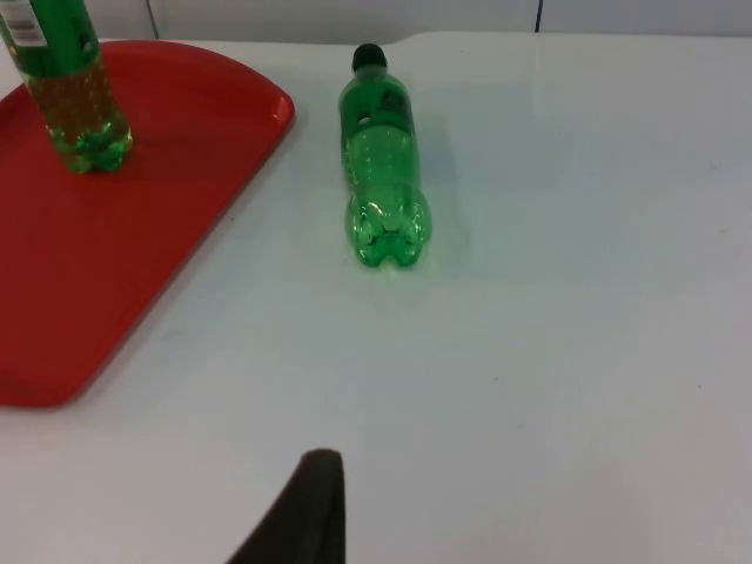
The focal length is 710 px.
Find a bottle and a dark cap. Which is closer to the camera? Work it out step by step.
Bottle: at (388, 223), depth ~ 47.9 cm
Dark cap: at (369, 55), depth ~ 62.1 cm
Compare the depths: 47.9 < 62.1
Closer to the camera: bottle
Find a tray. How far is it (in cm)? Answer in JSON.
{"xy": [92, 243], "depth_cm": 54.1}
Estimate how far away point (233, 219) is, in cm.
55.5
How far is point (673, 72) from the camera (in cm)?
65.6
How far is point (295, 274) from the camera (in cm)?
51.5
